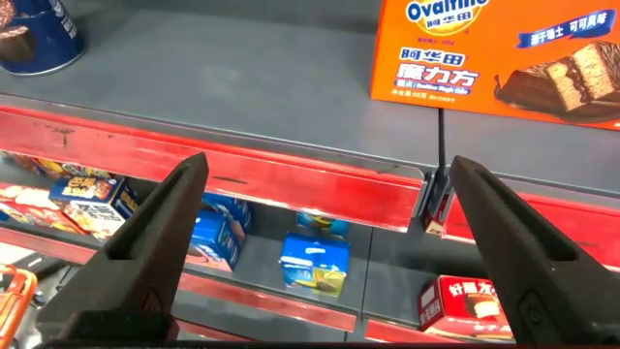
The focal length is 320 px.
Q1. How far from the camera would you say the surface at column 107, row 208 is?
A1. 20.9 inches.

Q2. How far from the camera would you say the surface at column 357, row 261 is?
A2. 24.9 inches.

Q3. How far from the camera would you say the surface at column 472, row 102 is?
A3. 9.2 inches.

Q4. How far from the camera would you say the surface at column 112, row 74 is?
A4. 10.4 inches.

